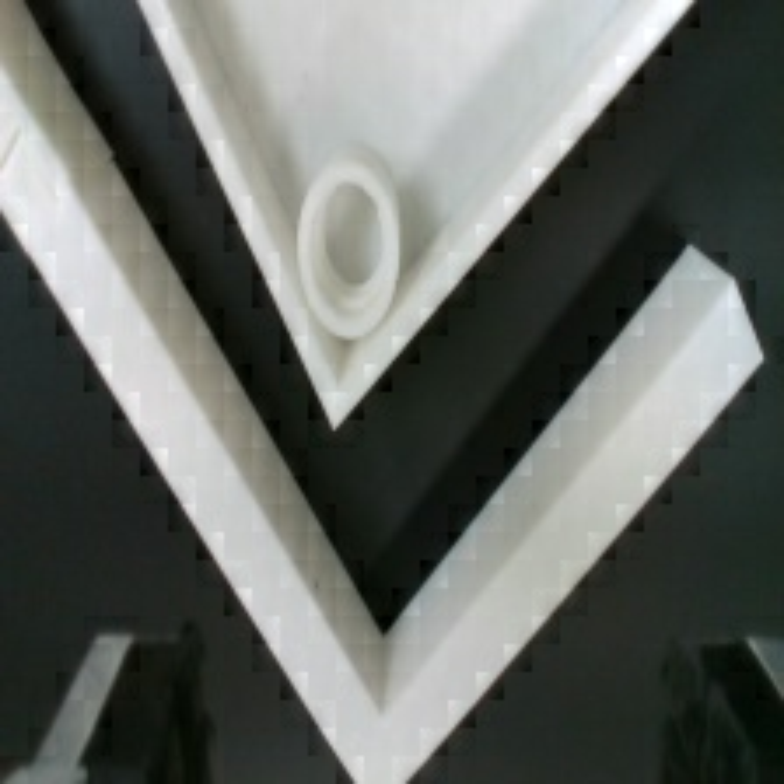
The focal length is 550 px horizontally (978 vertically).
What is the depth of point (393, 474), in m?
0.220
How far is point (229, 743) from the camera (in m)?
0.248
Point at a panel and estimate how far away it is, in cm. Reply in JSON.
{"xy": [456, 106], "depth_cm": 19.1}
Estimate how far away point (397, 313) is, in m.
0.180
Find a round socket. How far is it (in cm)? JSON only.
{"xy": [351, 246], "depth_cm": 20.1}
